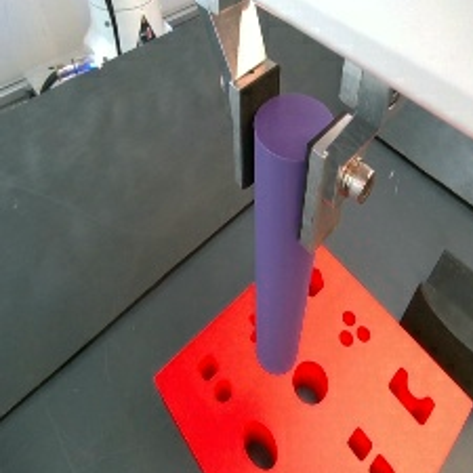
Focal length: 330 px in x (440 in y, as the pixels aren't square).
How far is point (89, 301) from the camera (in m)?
0.392
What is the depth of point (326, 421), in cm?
31.6
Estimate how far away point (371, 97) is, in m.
0.111
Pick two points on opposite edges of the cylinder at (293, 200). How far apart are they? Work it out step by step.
Actual size ≈ 15.2 cm
Opposite edges: (293, 95), (293, 362)
Size in the image = 362 - 95 = 267 px
